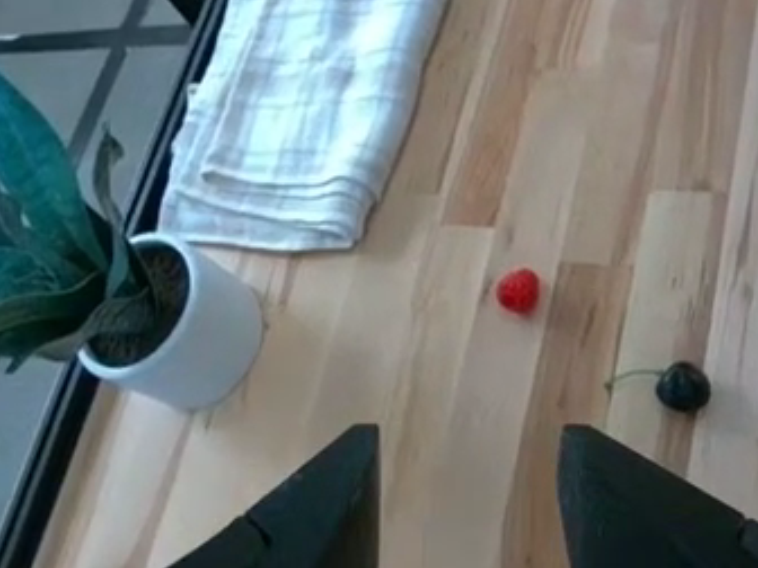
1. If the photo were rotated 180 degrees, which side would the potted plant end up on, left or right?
right
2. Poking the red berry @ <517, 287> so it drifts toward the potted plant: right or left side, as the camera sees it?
right
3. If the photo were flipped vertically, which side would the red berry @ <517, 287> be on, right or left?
right
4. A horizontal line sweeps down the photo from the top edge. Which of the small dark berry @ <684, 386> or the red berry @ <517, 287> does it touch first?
the red berry
